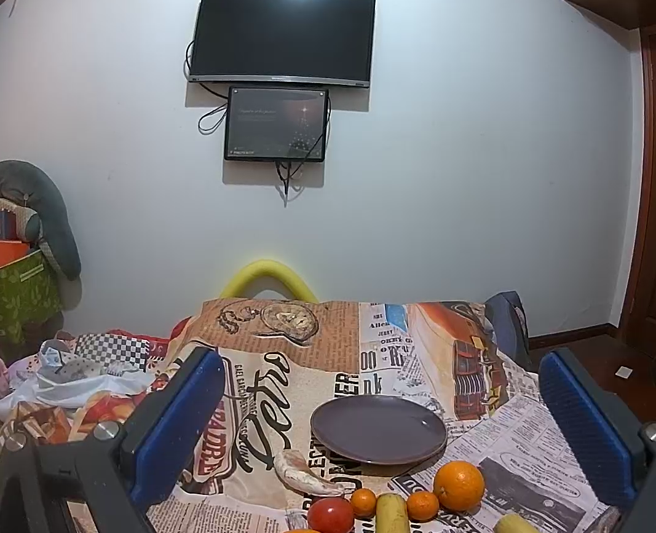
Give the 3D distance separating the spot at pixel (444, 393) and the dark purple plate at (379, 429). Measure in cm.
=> Approximately 15.5 cm.
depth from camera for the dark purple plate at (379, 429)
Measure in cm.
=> Roughly 52.1 cm.
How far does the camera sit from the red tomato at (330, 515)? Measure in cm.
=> I'd estimate 32.3 cm.
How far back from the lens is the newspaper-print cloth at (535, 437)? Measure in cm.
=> Somewhere near 46.5 cm.
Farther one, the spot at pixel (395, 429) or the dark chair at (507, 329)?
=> The dark chair at (507, 329) is further away.
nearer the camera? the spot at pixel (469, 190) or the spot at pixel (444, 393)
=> The spot at pixel (444, 393) is closer to the camera.
